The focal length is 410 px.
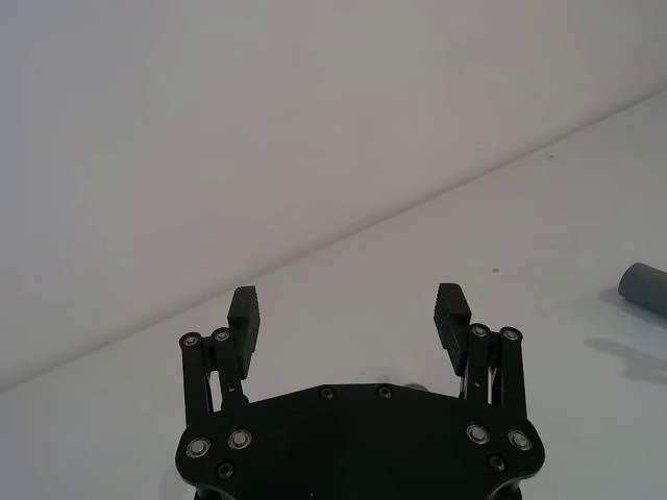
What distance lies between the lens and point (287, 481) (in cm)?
8.5

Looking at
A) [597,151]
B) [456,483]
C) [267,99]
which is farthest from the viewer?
[597,151]

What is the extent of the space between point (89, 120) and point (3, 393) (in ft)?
0.820

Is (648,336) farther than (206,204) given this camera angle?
No

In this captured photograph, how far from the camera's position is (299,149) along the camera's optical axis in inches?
16.80

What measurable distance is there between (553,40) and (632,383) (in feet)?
1.535

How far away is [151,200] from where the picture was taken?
374 mm

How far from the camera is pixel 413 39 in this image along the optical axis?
437mm

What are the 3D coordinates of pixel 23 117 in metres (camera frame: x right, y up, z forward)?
(-0.237, 0.096, 0.309)

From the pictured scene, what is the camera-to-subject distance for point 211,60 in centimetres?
35.3

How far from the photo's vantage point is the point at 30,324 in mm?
360

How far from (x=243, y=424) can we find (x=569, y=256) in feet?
1.123

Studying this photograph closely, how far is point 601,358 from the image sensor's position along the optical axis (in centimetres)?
25.5

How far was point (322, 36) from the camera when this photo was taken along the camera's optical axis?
1.285 feet

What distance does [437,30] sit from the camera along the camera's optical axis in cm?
44.4

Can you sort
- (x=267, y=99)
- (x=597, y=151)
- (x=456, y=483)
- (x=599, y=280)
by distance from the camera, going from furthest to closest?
(x=597, y=151)
(x=267, y=99)
(x=599, y=280)
(x=456, y=483)

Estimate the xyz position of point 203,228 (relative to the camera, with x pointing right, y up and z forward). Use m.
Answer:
(-0.131, 0.015, 0.407)

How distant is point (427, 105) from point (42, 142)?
388 millimetres

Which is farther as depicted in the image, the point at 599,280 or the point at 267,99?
the point at 267,99

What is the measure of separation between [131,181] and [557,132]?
0.579m

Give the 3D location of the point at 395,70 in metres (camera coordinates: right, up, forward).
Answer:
(0.065, 0.189, 0.445)

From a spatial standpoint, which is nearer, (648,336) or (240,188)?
(648,336)

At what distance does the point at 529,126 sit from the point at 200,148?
458 mm
